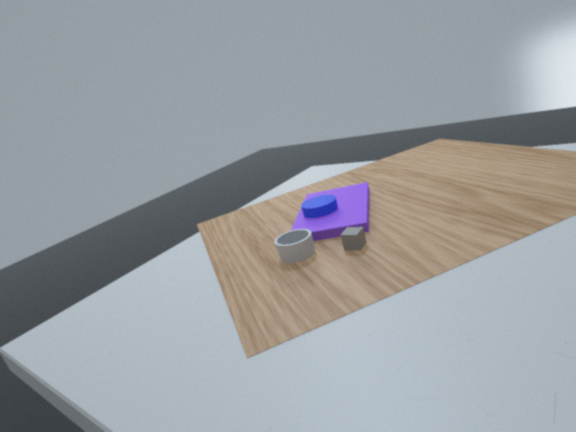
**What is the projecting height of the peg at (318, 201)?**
About 1.3 cm.

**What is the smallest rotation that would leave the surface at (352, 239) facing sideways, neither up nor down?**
About 2°.

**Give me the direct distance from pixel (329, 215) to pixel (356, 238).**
About 8.9 cm.

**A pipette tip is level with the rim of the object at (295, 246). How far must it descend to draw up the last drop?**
About 1.5 cm.

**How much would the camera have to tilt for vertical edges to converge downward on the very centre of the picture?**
About 72°.

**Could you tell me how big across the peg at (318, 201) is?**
About 4.3 cm.

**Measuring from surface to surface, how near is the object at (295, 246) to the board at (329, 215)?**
About 0.9 cm.

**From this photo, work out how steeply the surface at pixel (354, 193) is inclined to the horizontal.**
About 0°.

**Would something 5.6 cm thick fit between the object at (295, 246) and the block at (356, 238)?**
No.

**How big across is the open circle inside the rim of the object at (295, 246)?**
About 3.4 cm.

